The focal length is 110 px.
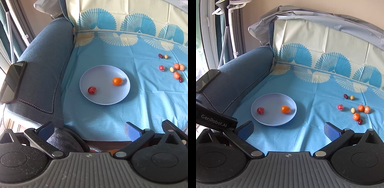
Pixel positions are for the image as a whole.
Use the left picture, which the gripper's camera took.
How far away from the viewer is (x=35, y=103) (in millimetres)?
269

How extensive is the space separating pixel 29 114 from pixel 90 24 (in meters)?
0.632

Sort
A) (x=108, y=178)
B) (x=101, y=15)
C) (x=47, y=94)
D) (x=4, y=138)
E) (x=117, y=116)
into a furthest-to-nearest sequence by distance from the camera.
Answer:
1. (x=101, y=15)
2. (x=117, y=116)
3. (x=47, y=94)
4. (x=4, y=138)
5. (x=108, y=178)

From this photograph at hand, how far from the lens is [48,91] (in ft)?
1.084

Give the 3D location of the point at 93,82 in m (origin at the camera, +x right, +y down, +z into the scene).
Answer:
(-0.004, -0.046, 0.433)

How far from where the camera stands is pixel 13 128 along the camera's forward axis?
2.579ft

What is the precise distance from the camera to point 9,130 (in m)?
0.075

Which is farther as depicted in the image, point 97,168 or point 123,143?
point 123,143

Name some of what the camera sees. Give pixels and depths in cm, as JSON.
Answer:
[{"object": "blue tablecloth", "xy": [107, 115], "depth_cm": 35.9}]

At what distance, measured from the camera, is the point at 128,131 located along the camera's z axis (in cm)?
12.0

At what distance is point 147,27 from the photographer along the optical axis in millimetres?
573

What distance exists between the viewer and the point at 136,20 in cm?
54.7

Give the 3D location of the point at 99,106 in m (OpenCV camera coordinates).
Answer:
(0.020, 0.044, 0.378)

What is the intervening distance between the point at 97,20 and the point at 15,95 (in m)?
0.629

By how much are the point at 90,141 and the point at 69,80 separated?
259 mm

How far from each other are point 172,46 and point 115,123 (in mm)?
697

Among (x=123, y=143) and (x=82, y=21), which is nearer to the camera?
(x=123, y=143)

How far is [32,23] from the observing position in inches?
28.70
